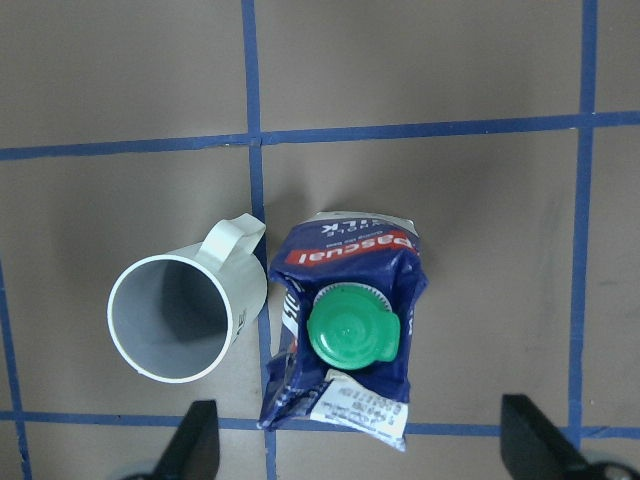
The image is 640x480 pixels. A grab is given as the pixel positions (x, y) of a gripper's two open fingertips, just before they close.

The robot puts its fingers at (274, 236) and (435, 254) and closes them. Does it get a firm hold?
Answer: No

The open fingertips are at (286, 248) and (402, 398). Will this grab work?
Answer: No

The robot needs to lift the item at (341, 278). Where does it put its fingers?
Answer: [[258, 319], [435, 342]]

